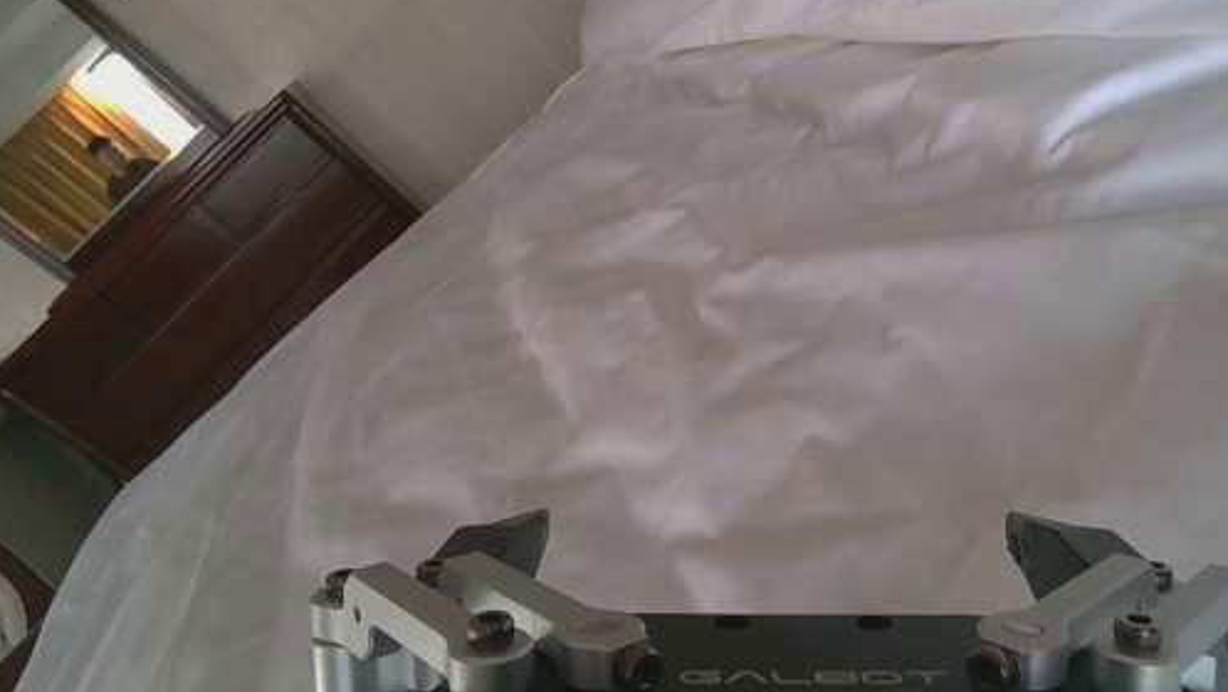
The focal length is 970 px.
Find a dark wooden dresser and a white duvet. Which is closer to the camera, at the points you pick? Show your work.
Dark wooden dresser: at (245, 228), depth ~ 274.8 cm
White duvet: at (1043, 134), depth ~ 50.0 cm
Depths: 50.0 < 274.8
Answer: white duvet
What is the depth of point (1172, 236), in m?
0.393
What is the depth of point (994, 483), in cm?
36.7
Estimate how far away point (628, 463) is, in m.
0.545
